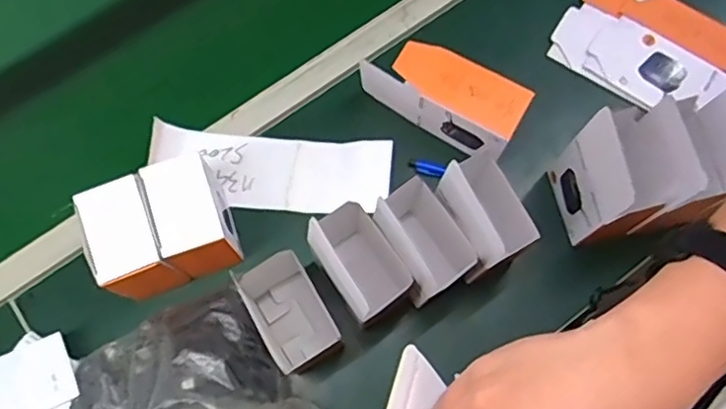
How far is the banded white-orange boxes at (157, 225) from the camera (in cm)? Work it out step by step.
Edge pixels: (85, 256), (226, 202)
True size ~ 16.2 cm
Apparent size = sqrt((226 - 85)**2 + (256 - 202)**2) = 151 px
Focal length ~ 610 px
Distance = focal length * true size / apparent size = 610 * 16.2 / 151 = 65.4 cm
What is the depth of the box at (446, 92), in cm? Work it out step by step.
Edge pixels: (361, 61), (512, 137)
True size ~ 19.6 cm
Apparent size = sqrt((512 - 361)**2 + (137 - 61)**2) = 169 px
Distance = focal length * true size / apparent size = 610 * 19.6 / 169 = 70.7 cm
